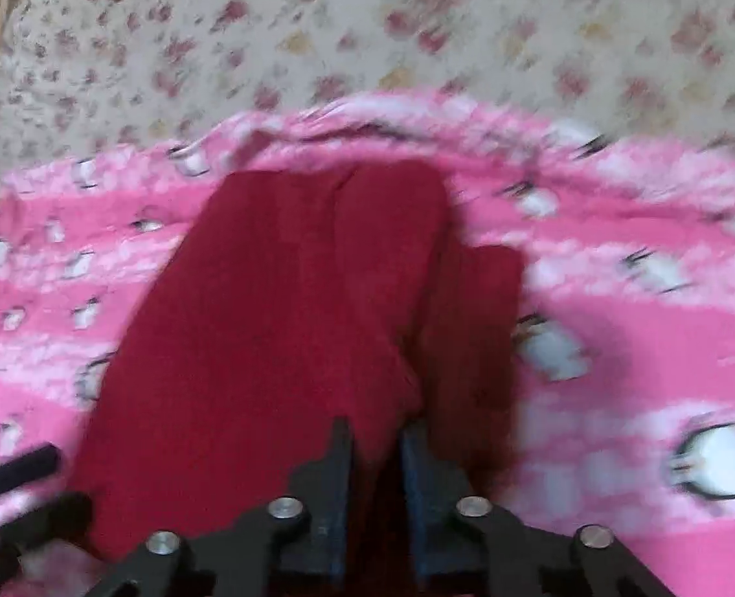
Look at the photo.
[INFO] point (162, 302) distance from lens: 20 cm.
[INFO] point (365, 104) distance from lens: 27 cm.
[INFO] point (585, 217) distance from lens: 26 cm.
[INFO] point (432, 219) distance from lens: 20 cm.
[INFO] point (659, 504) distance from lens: 12 cm.
